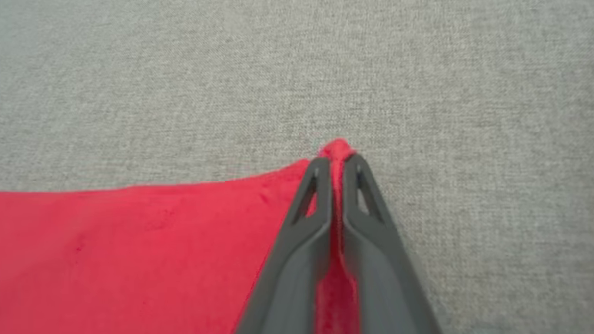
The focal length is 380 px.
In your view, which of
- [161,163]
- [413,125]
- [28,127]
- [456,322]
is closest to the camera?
[456,322]

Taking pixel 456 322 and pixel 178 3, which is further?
pixel 178 3

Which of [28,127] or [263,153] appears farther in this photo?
[28,127]

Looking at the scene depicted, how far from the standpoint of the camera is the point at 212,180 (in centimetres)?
14.1

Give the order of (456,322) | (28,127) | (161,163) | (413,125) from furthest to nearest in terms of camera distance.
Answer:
(28,127) > (161,163) > (413,125) > (456,322)

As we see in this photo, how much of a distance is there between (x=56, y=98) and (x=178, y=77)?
6.9 centimetres

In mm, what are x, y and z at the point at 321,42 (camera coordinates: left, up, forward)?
(-11, 53, 156)

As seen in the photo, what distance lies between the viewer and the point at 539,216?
0.103 meters

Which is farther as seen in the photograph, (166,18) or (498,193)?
(166,18)

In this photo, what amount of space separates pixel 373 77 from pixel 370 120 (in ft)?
0.066

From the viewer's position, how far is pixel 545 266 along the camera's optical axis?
0.323 ft

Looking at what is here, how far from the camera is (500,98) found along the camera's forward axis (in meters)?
0.122

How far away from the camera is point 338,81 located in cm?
14.4

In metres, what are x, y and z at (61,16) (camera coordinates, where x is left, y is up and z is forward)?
(0.144, 0.092, 0.231)

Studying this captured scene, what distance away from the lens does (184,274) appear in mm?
122

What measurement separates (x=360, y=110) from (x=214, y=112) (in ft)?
0.196

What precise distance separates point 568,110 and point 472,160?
0.116ft

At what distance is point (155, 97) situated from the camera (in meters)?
0.169

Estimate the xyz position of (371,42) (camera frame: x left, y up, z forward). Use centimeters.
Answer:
(-3.0, 5.0, 14.8)

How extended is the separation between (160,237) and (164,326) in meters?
0.028

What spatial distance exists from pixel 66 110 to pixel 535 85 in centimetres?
20.0

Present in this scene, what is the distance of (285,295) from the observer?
6.6cm

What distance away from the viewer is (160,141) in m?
0.156
